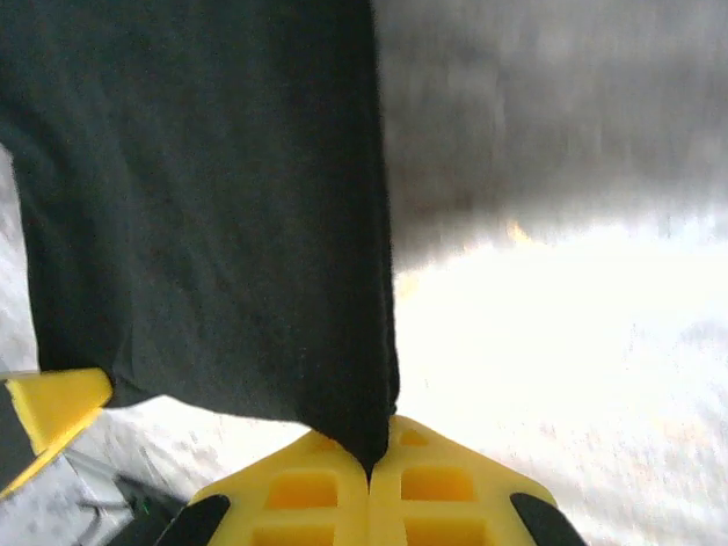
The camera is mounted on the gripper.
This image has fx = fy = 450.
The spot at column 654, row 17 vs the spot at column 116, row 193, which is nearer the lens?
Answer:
The spot at column 654, row 17
